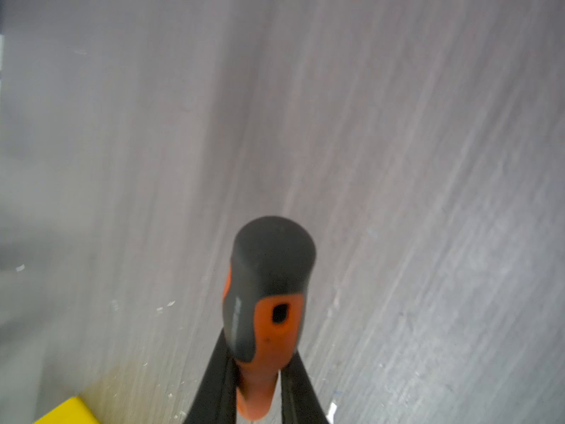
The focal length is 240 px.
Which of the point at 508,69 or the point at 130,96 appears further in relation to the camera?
the point at 130,96

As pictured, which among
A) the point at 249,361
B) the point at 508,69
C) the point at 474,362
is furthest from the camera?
the point at 474,362

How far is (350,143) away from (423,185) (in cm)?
5.0

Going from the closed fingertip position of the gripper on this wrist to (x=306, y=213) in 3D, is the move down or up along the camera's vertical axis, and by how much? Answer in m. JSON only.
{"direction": "up", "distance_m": 0.049}

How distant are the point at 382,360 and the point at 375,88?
0.552 feet

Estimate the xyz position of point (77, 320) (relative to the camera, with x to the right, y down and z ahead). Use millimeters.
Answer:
(-285, 141, 319)

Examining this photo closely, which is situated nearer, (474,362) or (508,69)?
(508,69)

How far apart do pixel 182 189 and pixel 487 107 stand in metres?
0.226

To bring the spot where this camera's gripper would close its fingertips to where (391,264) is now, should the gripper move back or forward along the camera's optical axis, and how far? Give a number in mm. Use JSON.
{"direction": "forward", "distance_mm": 62}

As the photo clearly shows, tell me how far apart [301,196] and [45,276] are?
1.396 feet

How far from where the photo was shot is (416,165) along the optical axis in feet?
0.477

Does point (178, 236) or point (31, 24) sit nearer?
point (178, 236)

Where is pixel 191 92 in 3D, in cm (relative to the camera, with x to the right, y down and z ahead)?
(-8.1, -10.0, 20.7)

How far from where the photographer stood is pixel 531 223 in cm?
12.9

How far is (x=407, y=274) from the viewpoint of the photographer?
154mm

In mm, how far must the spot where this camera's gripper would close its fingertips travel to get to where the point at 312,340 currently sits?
103

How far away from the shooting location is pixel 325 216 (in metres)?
0.170

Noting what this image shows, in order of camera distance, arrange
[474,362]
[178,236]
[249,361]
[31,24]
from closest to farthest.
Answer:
[249,361], [474,362], [178,236], [31,24]

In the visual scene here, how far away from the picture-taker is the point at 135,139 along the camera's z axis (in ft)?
0.795

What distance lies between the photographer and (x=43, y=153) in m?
0.320

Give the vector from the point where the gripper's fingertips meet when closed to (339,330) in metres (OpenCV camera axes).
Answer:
(0.046, 0.031, 0.080)

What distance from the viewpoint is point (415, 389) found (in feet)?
0.522

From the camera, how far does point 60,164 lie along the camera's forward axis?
304 mm

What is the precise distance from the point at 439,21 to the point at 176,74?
201 millimetres

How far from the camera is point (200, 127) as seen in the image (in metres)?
0.207

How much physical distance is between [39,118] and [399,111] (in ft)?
1.473

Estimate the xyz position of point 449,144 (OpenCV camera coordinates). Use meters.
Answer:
(0.095, -0.036, 0.138)
